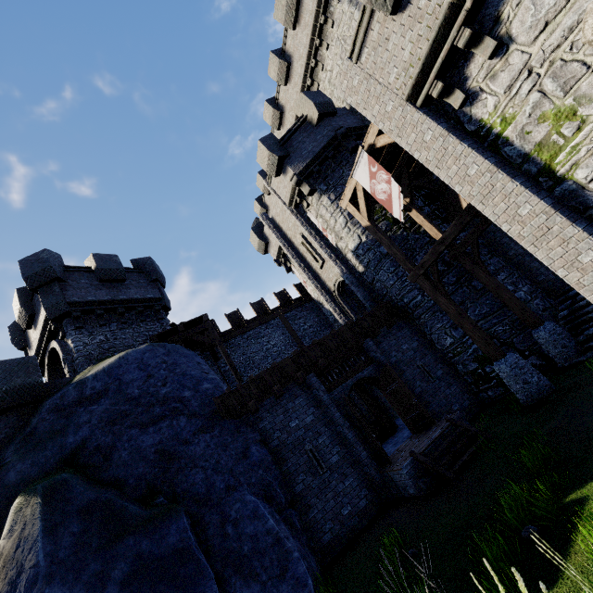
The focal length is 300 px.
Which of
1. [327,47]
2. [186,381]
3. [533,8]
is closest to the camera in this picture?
[533,8]

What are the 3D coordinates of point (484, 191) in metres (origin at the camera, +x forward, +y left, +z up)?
(7.11, -4.50, 2.52)

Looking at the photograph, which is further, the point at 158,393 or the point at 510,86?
the point at 158,393

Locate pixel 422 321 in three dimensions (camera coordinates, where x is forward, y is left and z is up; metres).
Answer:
(13.55, -5.74, -1.16)

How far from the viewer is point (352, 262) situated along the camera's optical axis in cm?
1598

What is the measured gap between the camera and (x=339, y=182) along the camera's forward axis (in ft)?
51.9

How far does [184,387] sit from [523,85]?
1247 centimetres

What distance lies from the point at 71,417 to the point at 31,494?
3.34m

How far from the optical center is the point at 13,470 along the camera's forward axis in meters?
8.34

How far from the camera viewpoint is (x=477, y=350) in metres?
12.1

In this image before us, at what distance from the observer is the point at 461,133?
24.0ft

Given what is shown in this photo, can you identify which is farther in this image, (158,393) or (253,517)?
(158,393)

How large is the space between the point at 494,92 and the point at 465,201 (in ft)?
23.6

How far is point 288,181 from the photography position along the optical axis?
1725cm

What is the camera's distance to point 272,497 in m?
8.65

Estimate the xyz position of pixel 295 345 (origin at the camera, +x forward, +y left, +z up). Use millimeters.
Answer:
(19859, 93, -3258)

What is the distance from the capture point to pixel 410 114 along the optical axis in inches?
309

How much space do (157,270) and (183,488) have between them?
45.9 ft

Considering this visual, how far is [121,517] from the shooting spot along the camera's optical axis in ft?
22.1

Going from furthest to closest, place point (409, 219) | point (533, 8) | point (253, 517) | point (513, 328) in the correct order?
point (409, 219)
point (513, 328)
point (253, 517)
point (533, 8)

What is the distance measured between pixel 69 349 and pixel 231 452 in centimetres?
1007

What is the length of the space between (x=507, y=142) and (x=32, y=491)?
535 inches

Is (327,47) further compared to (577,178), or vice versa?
(327,47)
